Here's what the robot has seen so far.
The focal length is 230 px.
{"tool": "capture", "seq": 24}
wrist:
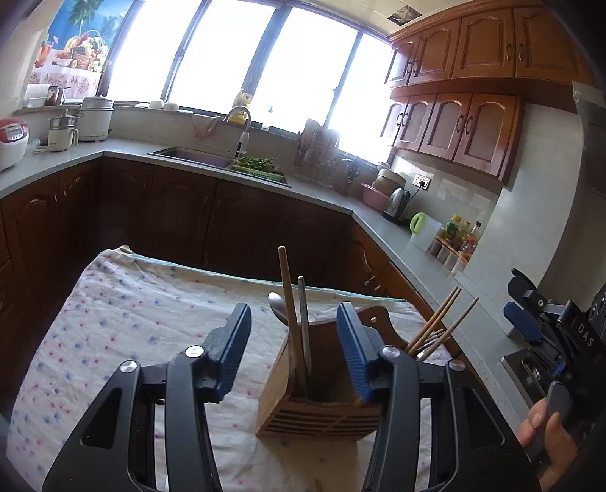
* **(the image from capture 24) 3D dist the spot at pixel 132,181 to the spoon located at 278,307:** 1.20 m
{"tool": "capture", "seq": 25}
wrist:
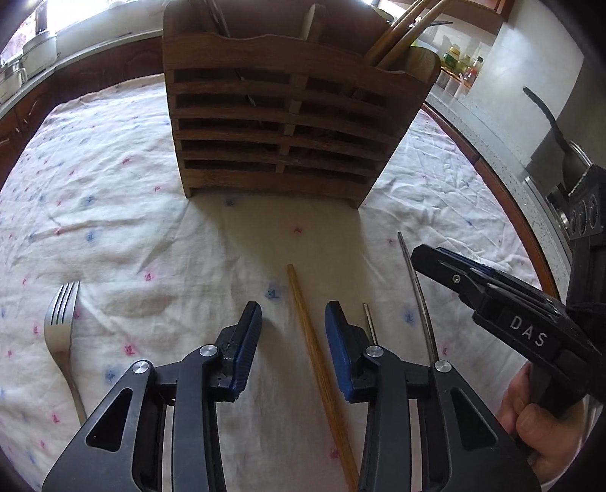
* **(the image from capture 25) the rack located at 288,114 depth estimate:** 0.11 m
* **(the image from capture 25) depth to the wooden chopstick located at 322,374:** 0.11 m
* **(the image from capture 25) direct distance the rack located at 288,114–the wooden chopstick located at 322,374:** 0.14 m
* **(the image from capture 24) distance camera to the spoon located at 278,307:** 0.19 m
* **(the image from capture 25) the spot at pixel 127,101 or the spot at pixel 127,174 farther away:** the spot at pixel 127,101
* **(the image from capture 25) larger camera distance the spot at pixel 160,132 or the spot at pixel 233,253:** the spot at pixel 160,132
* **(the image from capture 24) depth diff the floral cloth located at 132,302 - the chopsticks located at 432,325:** 0.10 m
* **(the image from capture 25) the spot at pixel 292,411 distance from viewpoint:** 0.10 m
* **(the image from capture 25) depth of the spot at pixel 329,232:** 0.17 m
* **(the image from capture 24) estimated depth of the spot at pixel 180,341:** 0.29 m
